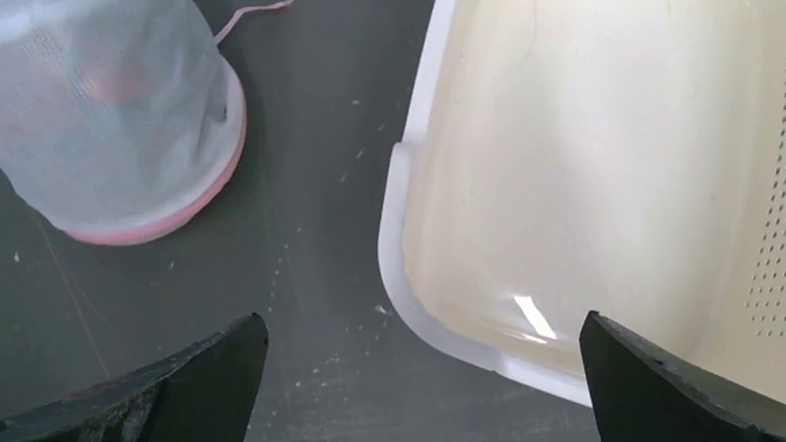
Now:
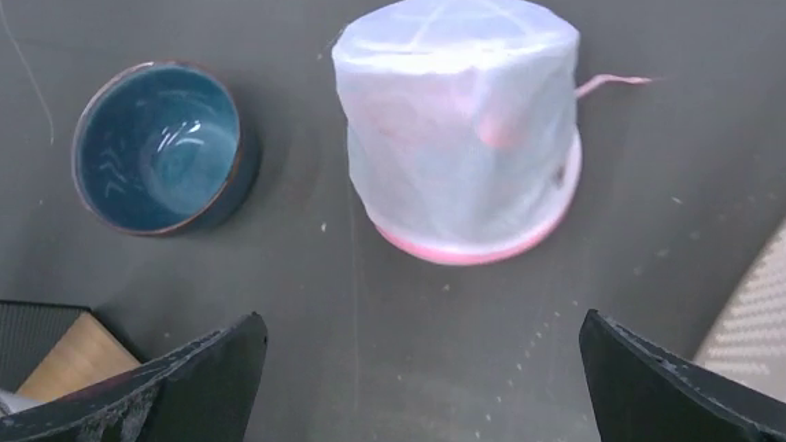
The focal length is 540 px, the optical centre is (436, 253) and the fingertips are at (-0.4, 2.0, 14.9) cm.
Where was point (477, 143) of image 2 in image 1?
[91, 102]
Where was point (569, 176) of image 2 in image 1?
[231, 109]
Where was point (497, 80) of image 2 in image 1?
[76, 30]
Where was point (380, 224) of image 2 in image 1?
[68, 228]
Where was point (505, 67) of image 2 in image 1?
[79, 15]
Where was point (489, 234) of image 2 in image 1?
[165, 191]
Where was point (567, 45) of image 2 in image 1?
out of view
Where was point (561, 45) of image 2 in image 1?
out of view
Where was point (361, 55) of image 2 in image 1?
out of view
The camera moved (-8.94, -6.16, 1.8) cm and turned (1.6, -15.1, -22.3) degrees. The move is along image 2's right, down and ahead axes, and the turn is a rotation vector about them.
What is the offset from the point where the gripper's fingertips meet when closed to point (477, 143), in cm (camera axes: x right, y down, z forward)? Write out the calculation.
In image 1: (91, 102)
Lens distortion: small
With the camera's turn undone = (91, 102) rotated by (-1.6, 15.1, 22.3) degrees = (333, 52)
Shift in x = 333 - 477 = -144 px
Pixels from centre = 333 - 436 = -103 px
Depth = (focal length * move right - pixels from centre * move ahead) / shift = (540 * (-8.94) - (-103) * 1.8) / (-144) = (-4827.6 - (-185.4)) / (-144) = -4642.2 / (-144) = 32.2 cm
Right of the camera = (x - centre x) * depth / focal length = (477 - 436) * 32.2 / 540 = 2.4 cm
Down from the camera = (y - centre y) * depth / focal length = (143 - 253) * 32.2 / 540 = -6.6 cm
Offset = (right, down, depth) - fingertips = (2.4, -6.6, 32.2) - (-0.4, 2.0, 14.9) = (2.8, -8.6, 17.3) cm
Is that point where the fingertips would close? no
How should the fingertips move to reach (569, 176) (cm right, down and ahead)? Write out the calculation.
In image 1: (231, 109)
Lens distortion: small
With the camera's turn undone = (231, 109) rotated by (-1.6, 15.1, 22.3) degrees = (442, 94)
Shift in x = 442 - 569 = -127 px
Pixels from centre = 442 - 436 = 6 px
Depth = (focal length * move right - pixels from centre * move ahead) / shift = (540 * (-8.94) - 6 * 1.8) / (-127) = (-4827.6 - 10.8) / (-127) = -4838.4 / (-127) = 38.1 cm
Right of the camera = (x - centre x) * depth / focal length = (569 - 436) * 38.1 / 540 = 9.4 cm
Down from the camera = (y - centre y) * depth / focal length = (176 - 253) * 38.1 / 540 = -5.4 cm
Offset = (right, down, depth) - fingertips = (9.4, -5.4, 38.1) - (-0.4, 2.0, 14.9) = (9.8, -7.4, 23.2) cm
Is that point where the fingertips would close? no
